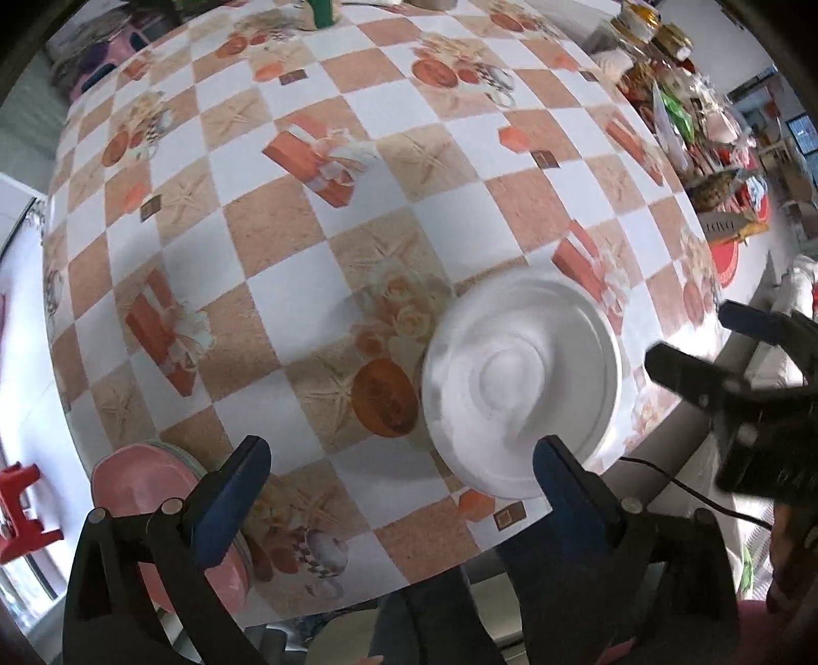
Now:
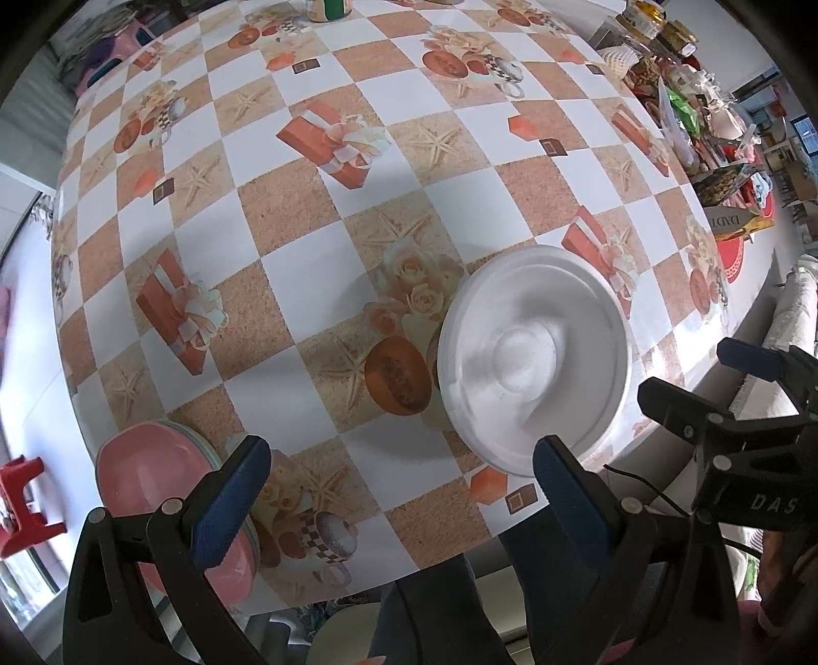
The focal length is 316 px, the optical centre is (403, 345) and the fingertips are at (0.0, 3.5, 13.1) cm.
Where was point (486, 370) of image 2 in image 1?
[473, 391]
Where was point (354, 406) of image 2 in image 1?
[341, 428]
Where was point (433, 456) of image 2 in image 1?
[420, 476]
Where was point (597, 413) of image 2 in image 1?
[589, 428]
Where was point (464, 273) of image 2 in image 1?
[451, 294]
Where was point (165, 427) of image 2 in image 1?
[157, 449]
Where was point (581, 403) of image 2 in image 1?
[570, 422]
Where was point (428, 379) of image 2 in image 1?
[415, 401]
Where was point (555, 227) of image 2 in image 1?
[546, 243]
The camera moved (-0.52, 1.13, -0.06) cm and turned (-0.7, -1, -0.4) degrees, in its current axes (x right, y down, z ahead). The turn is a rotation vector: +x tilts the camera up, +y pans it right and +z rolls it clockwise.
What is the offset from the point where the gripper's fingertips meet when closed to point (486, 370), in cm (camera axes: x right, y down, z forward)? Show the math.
Match in image 1: (473, 391)
Lens distortion: small
Corrected for the turn = (473, 391) rotated by (0.7, 1, 0.4) degrees = (478, 388)
Shift in y = 388 - 370 = 18 px
Pixels from centre = 388 - 345 = 43 px
Depth = (focal length * move down - pixels from centre * move ahead) / shift = (316 * 1.13 - 43 * (-0.06)) / 18 = (357.08 - (-2.58)) / 18 = 359.66 / 18 = 20.0 cm
Right of the camera = (x - centre x) * depth / focal length = (486 - 403) * 20.0 / 316 = 5.3 cm
Down from the camera = (y - centre y) * depth / focal length = (370 - 345) * 20.0 / 316 = 1.6 cm
Offset = (right, down, depth) - fingertips = (5.3, 1.6, 20.0) - (0.0, 3.5, 13.1) = (5.3, -1.9, 6.9) cm
Between the fingers? no
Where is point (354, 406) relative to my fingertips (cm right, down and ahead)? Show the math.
Match in image 1: (341, 428)
Lens distortion: too large to triangulate
Estimated depth ~ 19.2 cm
Right of the camera = (x - centre x) * depth / focal length = (354 - 403) * 19.2 / 316 = -3.0 cm
Down from the camera = (y - centre y) * depth / focal length = (406 - 345) * 19.2 / 316 = 3.7 cm
Offset = (right, down, depth) - fingertips = (-3.0, 3.7, 19.2) - (0.0, 3.5, 13.1) = (-3.0, 0.2, 6.1) cm
Between the fingers? no
